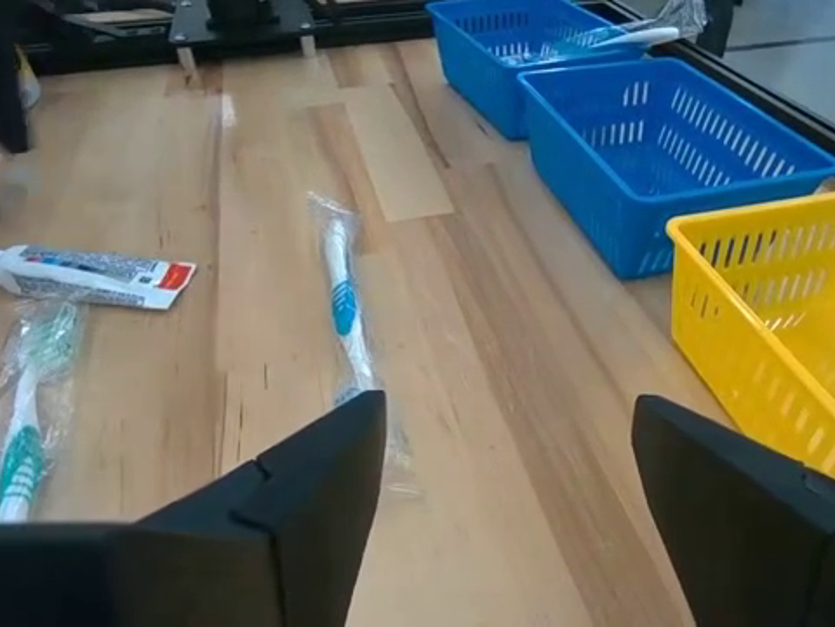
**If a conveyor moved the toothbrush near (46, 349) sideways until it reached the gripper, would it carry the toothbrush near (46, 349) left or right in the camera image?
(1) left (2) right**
(2) right

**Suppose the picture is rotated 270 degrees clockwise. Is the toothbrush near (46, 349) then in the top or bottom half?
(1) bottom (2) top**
(1) bottom

